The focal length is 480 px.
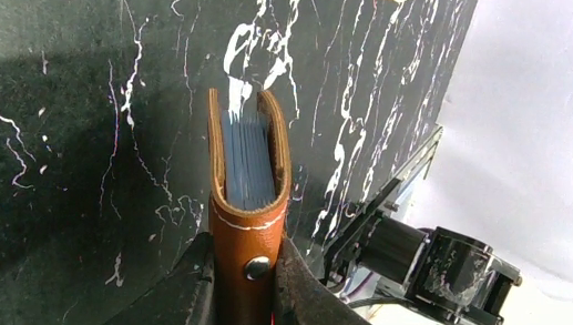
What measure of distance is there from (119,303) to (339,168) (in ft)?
0.748

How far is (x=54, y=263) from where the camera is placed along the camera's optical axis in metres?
0.144

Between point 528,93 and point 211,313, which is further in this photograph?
point 528,93

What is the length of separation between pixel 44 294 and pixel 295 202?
0.191 meters

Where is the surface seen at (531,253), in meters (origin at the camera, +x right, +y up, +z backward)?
(0.367, -0.137, -0.737)

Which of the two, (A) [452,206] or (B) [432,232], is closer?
(B) [432,232]

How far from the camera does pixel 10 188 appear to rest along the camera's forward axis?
0.395 ft

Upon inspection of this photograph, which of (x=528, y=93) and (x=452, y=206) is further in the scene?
(x=452, y=206)

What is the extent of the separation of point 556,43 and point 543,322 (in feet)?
1.402

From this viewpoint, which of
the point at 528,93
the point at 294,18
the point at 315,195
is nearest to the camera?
the point at 294,18

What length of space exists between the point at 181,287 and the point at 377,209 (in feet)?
1.490

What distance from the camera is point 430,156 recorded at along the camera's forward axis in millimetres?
744

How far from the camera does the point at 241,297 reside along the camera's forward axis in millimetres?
117

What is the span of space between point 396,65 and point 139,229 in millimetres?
294

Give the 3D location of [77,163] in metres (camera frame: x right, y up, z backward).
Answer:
(-0.062, 0.000, -0.138)

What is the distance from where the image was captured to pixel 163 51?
0.154m

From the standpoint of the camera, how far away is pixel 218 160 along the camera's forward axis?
120 mm

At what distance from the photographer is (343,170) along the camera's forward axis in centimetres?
38.5

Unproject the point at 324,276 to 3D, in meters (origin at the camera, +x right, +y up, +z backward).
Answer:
(0.036, -0.111, -0.462)

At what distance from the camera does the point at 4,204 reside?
12.0cm

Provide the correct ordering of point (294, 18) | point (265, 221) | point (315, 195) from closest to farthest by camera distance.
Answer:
point (265, 221) → point (294, 18) → point (315, 195)

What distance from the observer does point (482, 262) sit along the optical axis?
18.09 inches

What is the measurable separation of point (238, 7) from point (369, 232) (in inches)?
14.53
